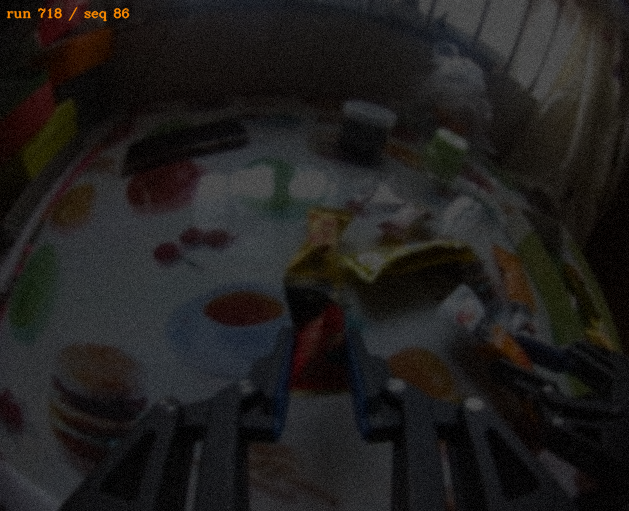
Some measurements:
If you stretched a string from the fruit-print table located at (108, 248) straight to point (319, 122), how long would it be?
distance from the fruit-print table located at (108, 248) to point (319, 122) is roughly 340mm
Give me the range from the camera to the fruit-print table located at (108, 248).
The camera sees the fruit-print table located at (108, 248) at a depth of 170mm.
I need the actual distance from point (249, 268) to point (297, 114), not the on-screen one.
The 3D distance between point (249, 268) and point (297, 114) comes to 322mm.
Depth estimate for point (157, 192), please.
Measured from the camera, point (157, 192) is 220mm away.
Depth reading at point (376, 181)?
Point (376, 181) sits 282mm from the camera.
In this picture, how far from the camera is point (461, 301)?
The distance from the camera to point (461, 301) comes out to 167mm.
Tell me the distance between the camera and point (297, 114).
In this image, the depth of point (297, 114) is roughly 389mm.
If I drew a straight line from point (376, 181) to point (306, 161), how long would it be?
The Euclidean distance from point (376, 181) to point (306, 161) measures 83mm.
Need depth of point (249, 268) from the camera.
The scene depth at point (249, 268) is 182mm.
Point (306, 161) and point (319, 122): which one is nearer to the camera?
Between point (306, 161) and point (319, 122), the one closer to the camera is point (306, 161).
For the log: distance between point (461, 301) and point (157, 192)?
Going straight from point (461, 301) to point (157, 192) covers 286mm.
